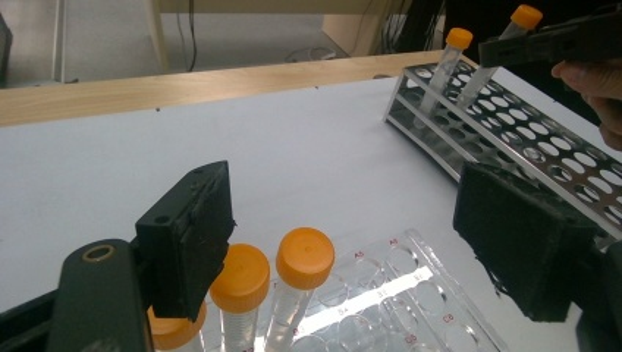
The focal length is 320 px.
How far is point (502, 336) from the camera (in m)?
0.232
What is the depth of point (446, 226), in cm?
29.7
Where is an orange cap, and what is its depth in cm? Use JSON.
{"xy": [305, 257], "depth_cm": 11.3}
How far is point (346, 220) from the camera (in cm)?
28.3
